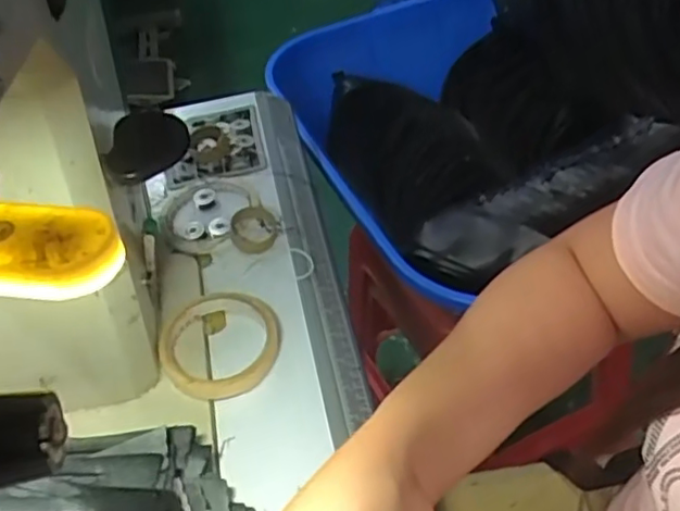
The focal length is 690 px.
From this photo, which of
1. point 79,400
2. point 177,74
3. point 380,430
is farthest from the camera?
point 177,74

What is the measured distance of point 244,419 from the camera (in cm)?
51.4

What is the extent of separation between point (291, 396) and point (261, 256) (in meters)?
0.127

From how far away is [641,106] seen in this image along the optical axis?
29.61 inches

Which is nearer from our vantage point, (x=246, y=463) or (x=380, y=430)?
(x=380, y=430)

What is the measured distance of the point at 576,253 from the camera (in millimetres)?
450

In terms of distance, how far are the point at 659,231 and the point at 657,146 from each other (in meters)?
0.408

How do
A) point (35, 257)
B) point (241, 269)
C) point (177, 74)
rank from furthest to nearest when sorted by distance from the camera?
1. point (177, 74)
2. point (241, 269)
3. point (35, 257)

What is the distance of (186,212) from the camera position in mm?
632

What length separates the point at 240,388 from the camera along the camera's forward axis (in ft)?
1.624

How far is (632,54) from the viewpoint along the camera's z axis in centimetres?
76.9

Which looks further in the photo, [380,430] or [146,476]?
[146,476]

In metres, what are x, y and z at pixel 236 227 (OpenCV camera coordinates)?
(-0.090, -0.024, 0.597)

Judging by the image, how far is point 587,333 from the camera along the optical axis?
0.421 metres

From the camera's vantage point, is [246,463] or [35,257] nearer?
[35,257]

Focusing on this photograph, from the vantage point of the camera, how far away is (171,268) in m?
0.582

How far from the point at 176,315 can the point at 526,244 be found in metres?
0.342

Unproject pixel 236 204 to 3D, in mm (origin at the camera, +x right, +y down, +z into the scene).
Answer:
(-95, -46, 628)

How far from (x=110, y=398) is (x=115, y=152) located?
0.213 meters

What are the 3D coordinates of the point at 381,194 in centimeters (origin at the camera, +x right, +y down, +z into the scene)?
(4.9, -7.1, 79.9)

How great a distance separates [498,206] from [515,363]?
1.170ft

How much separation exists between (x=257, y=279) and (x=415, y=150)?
0.324 metres

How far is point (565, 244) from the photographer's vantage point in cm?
45.7
